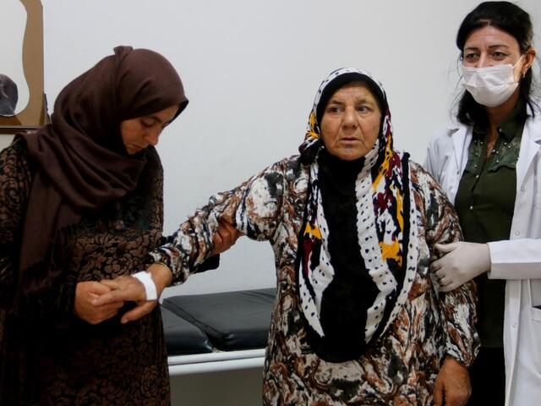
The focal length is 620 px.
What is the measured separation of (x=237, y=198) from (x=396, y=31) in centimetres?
194

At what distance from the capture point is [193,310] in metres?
2.51

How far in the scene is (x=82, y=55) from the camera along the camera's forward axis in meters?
2.57

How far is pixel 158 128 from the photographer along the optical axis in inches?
59.7

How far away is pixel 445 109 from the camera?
11.0 ft

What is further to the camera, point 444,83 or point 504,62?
point 444,83

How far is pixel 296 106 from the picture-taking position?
117 inches

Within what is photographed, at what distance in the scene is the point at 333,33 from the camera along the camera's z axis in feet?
9.98

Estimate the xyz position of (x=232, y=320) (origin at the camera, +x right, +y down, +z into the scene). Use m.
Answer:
(-0.15, 0.44, 2.35)

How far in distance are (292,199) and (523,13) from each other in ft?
3.06

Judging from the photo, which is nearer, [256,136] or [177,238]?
[177,238]

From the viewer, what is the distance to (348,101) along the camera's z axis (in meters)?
1.56

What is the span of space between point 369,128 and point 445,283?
1.50 feet

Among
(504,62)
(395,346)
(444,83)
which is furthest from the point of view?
(444,83)

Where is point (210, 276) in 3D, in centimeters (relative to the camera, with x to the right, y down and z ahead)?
(-28, 34, 289)

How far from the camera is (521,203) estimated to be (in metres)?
1.79

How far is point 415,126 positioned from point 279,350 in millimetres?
2013

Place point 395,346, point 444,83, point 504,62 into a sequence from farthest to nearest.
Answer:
point 444,83 > point 504,62 > point 395,346

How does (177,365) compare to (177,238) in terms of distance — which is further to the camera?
(177,365)

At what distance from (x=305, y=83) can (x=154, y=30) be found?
2.49 feet

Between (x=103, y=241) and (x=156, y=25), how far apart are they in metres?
1.52

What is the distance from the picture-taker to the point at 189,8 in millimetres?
2729

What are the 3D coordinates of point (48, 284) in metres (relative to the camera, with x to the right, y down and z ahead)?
(-0.48, 0.18, 1.35)
